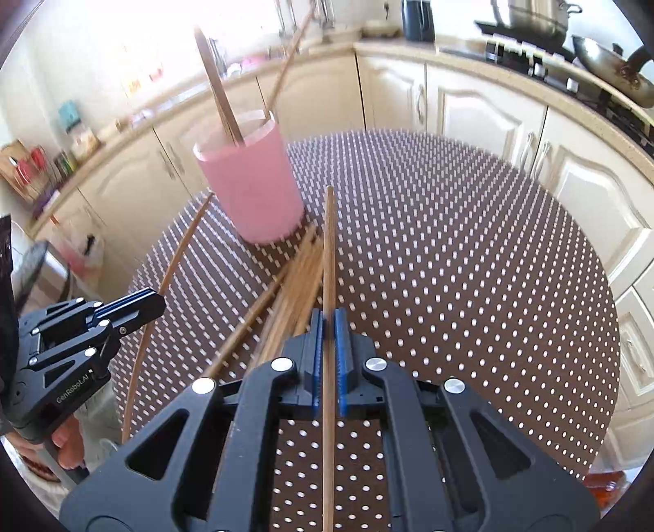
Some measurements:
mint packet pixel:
Mint packet not found.
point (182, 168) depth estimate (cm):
84.1
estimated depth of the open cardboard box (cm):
No open cardboard box in view.
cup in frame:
1.
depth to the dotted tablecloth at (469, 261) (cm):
19.2
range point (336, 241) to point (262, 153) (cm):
10.3
